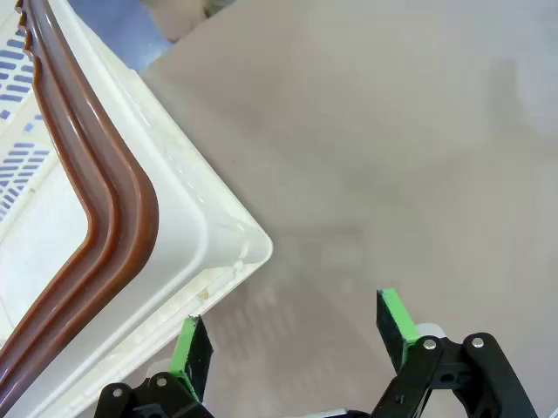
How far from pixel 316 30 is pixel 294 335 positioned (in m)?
0.307

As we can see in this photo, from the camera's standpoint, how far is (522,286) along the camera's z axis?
240 mm

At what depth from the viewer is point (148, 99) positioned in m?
0.284

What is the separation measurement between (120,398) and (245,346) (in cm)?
19.1

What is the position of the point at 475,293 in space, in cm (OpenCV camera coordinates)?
(17.3, 6.2, 24.6)

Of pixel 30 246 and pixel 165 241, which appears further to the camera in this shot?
pixel 30 246

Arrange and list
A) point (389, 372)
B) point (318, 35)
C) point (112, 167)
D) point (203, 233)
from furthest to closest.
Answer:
point (318, 35) > point (389, 372) > point (203, 233) > point (112, 167)

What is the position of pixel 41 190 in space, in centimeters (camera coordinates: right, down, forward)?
(-29.9, -4.3, 30.4)

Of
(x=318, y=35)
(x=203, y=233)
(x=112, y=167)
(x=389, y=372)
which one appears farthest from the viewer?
(x=318, y=35)

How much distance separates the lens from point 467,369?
0.279 ft

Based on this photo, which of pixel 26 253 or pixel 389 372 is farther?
pixel 26 253

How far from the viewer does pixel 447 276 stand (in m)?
0.252

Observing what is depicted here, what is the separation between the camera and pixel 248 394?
25.8 centimetres

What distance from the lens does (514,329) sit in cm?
23.6

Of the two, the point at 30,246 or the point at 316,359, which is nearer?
the point at 316,359

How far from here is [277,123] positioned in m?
0.283

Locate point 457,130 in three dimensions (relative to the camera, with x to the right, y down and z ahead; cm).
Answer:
(16.7, -9.3, 26.6)

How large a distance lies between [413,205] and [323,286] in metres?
0.107

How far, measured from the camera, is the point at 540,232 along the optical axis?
244 mm

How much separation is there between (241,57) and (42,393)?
0.326m

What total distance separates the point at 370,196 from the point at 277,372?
0.176 m

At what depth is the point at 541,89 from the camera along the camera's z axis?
0.849 ft

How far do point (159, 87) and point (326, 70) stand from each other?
17.6 centimetres
